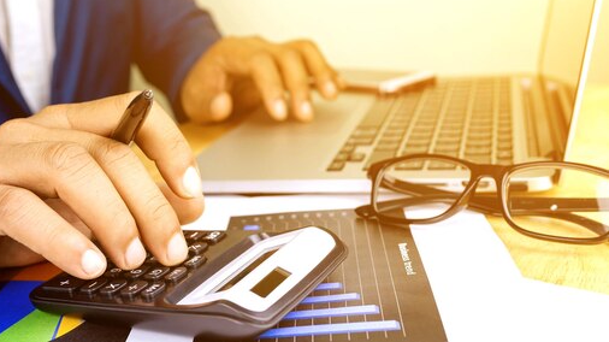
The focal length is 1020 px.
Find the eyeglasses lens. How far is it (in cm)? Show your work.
Location: (421, 188)
Edges: (377, 199), (469, 175)
Size in pixels = sqrt((469 - 377)^2 + (199 - 175)^2) = 95 px
True size ≈ 5.2 cm
Depth = focal length * true size / size in pixels = 1020 * 5.2 / 95 = 55.8 cm
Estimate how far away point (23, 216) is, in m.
0.461
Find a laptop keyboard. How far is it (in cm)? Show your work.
Location: (436, 125)
Edges: (337, 152), (510, 111)
Size in pixels = sqrt((510 - 337)^2 + (152 - 111)^2) = 178 px
True size ≈ 11.8 cm
Depth = focal length * true size / size in pixels = 1020 * 11.8 / 178 = 67.6 cm
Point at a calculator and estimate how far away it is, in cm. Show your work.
Location: (206, 284)
Edges: (37, 306), (346, 255)
Size in pixels = sqrt((346 - 37)^2 + (306 - 255)^2) = 313 px
True size ≈ 13.7 cm
Depth = focal length * true size / size in pixels = 1020 * 13.7 / 313 = 44.6 cm
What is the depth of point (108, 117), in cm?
50.4
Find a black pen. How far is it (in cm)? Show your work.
Location: (134, 117)
Edges: (118, 141), (151, 90)
Size in pixels = sqrt((151 - 118)^2 + (141 - 90)^2) = 61 px
True size ≈ 2.8 cm
Depth = focal length * true size / size in pixels = 1020 * 2.8 / 61 = 46.8 cm
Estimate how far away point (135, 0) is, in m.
0.943
